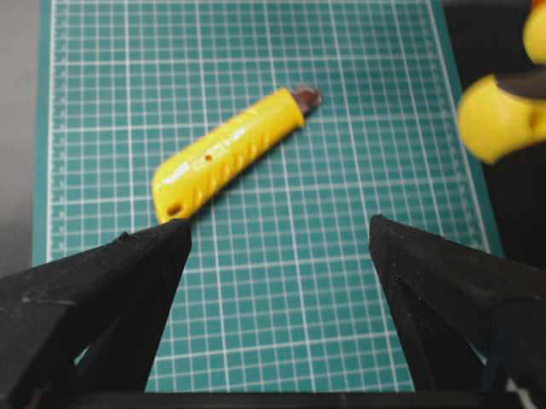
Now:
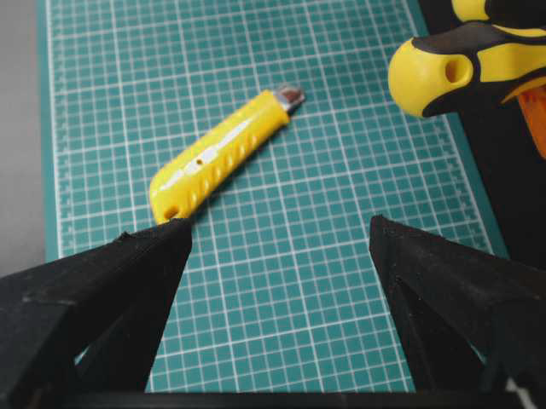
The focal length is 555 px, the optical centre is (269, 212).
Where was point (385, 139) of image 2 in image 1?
[399, 153]
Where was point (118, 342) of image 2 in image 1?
on the gripper
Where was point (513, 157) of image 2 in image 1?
[524, 186]
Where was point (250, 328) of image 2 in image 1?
[246, 337]
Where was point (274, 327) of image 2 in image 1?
[271, 339]
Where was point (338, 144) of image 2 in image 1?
[351, 153]
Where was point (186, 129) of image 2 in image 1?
[195, 120]
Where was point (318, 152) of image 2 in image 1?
[331, 159]
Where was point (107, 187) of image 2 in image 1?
[106, 172]
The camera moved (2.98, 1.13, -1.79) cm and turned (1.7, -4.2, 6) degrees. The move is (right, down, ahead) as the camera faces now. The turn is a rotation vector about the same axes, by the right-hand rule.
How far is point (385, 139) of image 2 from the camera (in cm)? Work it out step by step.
Match in image 1: (399, 153)
Lens distortion: small
Without the rotation = (399, 153) rotated by (-1.7, 4.2, -6) degrees = (436, 153)
Shift in x = 436 - 385 = 51 px
Pixels from centre = 436 - 269 = 167 px
Depth = (focal length * move right - pixels from centre * move ahead) / shift = (555 * 2.98 - 167 * (-1.79)) / 51 = (1653.9 - (-298.93)) / 51 = 1952.83 / 51 = 38.3 cm
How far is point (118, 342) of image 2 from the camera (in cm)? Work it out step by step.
Match in image 1: it moves with the camera, so can't triangulate
Estimated depth ≈ 12.0 cm
